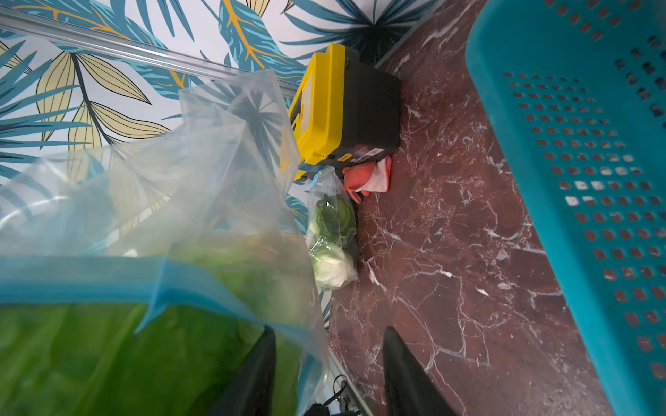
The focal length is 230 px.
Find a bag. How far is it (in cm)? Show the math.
Pixel: (331, 227)
Edge pixels: (307, 229), (355, 225)
Size in pixels = √((355 − 307)² + (229 − 225)²) = 48 px
Real size ≈ 11.9 cm
Distance = focal length × real size / size in pixels = 230 × 11.9 / 48 = 57.0 cm
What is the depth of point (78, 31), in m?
0.560
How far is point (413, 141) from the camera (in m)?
0.423
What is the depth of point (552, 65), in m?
0.193
